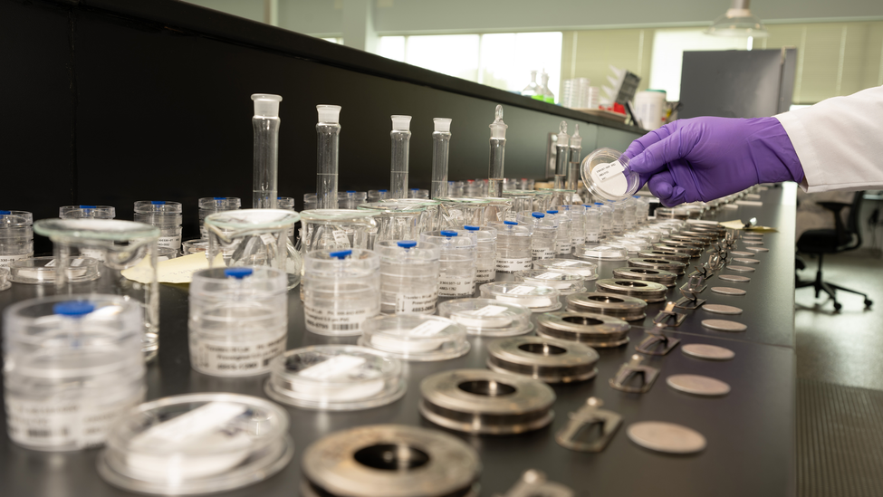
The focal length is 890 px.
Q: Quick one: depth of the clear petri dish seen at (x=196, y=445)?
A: ~0.281 meters
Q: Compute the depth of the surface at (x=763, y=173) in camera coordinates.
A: ~0.742 meters
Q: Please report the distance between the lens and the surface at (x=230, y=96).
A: ~0.722 meters
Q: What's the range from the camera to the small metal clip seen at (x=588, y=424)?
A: ~0.330 meters
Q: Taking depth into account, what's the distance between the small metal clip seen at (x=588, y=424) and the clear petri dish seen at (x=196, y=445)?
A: ~0.141 meters
